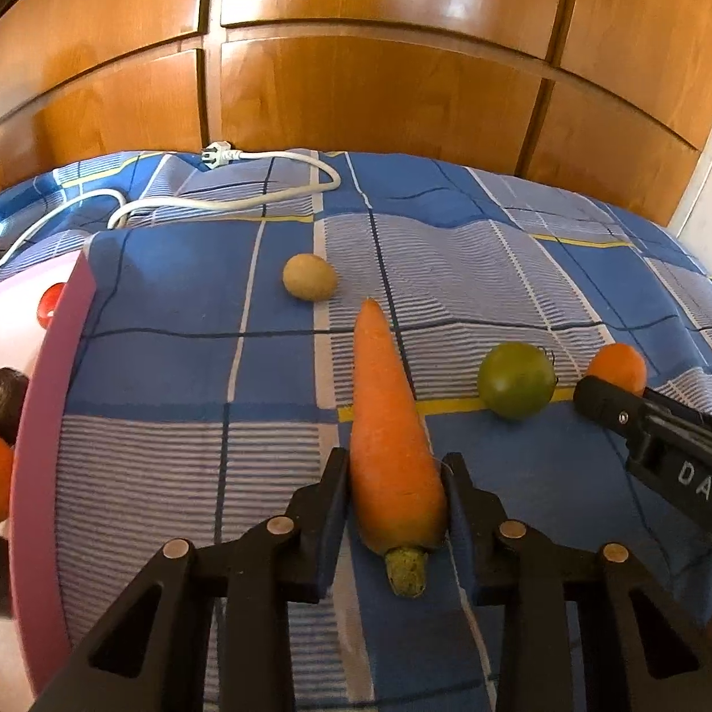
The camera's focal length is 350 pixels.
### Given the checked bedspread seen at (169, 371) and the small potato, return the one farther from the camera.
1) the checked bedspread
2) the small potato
2

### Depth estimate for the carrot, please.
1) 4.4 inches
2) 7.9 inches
1

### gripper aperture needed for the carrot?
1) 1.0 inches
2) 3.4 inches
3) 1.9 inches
1

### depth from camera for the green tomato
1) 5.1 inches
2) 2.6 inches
1

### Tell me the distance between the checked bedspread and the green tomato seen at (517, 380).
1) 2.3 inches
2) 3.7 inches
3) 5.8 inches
3

